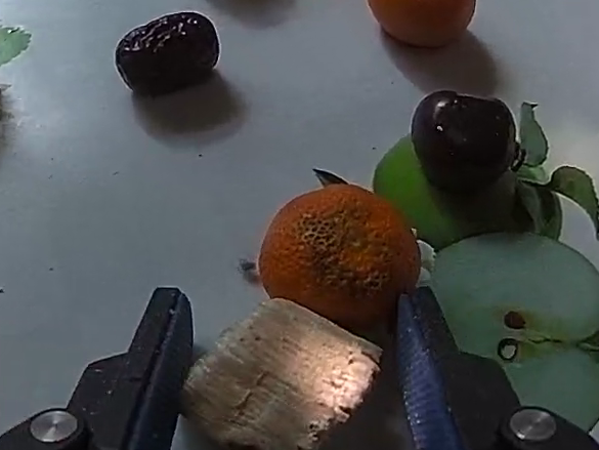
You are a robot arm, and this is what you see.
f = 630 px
Input: Moving from the dark plum to the orange near (340, 256), does the horizontal pixel coordinate increase? Format: JSON
Output: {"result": "no"}
Input: If the camera were centred on the dark plum and should pan to centre the beige cork-like chunk, which pan direction would be an error, right or left? Format: JSON
Output: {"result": "right"}
Input: If the two objects were actually the same size, which would look bigger in the image, the beige cork-like chunk or the dark plum? Format: JSON
Output: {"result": "the beige cork-like chunk"}
